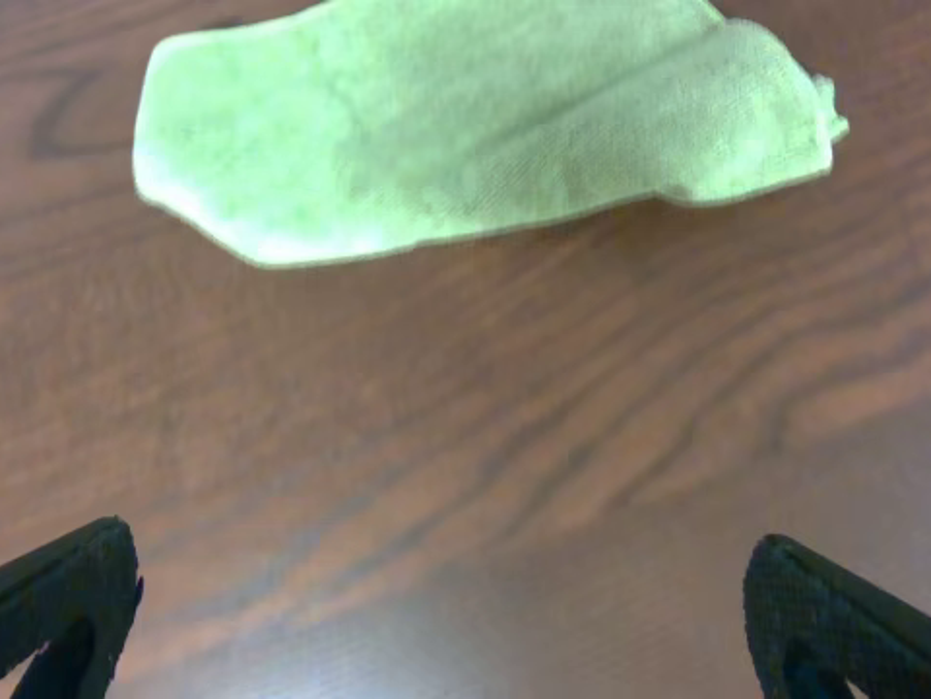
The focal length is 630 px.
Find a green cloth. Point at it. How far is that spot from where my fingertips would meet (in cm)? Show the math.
Where the fingertips would meet: at (437, 577), depth ≈ 9.5 cm
Green cloth: at (369, 127), depth ≈ 29.6 cm
Ahead = object depth - fingertip depth = 29.6 - 9.5 = 20.1 cm
Right of the fingertips ≈ -3.2 cm
Down from the fingertips ≈ -13.8 cm
Straight-line distance = √(ahead² + right² + down²) = √(20.1² + (-3.2)² + (-13.8)²) = 24.6 cm
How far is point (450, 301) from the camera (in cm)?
28.4
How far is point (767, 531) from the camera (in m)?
0.259
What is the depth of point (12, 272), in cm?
30.1
